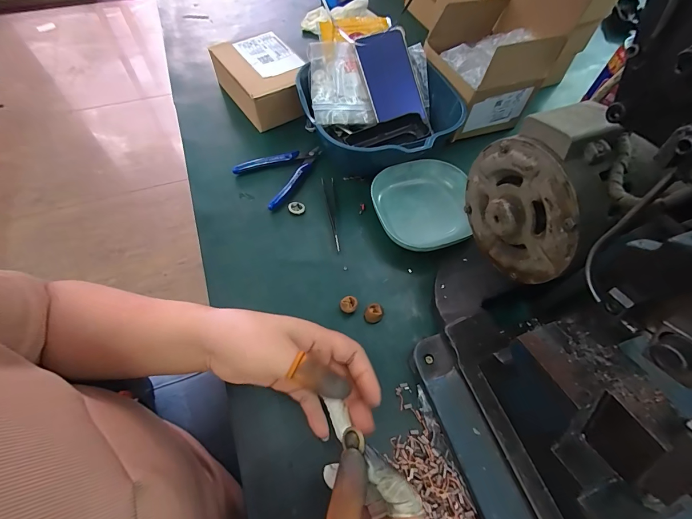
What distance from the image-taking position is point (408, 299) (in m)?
0.379

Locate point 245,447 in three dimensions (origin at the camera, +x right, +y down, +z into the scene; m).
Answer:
(-0.092, 0.172, 0.303)

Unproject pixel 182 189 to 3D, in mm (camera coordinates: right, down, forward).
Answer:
(-679, -293, 1393)

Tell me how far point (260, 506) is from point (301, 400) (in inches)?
3.73

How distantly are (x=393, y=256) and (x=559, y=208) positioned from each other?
18.9 cm

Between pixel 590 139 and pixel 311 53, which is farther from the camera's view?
pixel 311 53

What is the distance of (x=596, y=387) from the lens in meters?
0.214

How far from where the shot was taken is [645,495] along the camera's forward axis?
0.225 metres

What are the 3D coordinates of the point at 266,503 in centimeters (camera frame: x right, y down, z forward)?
(-6.8, 20.9, 28.6)

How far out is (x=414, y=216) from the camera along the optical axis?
0.445 metres

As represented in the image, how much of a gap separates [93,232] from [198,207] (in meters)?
1.158

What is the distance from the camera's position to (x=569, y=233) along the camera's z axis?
246 millimetres

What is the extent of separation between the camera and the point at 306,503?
0.927 ft

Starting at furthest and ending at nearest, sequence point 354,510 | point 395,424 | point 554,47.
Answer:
1. point 554,47
2. point 395,424
3. point 354,510

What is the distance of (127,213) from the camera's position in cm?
133.6

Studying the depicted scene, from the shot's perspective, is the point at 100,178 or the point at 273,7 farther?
the point at 100,178

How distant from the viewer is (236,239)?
411mm

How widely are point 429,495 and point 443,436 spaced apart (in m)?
0.048

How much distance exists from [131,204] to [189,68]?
0.977 m

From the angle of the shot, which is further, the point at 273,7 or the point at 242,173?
the point at 273,7

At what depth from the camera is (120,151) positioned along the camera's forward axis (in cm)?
174.0

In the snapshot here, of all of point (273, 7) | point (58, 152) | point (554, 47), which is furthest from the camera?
point (58, 152)

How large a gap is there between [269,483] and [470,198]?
0.330 m
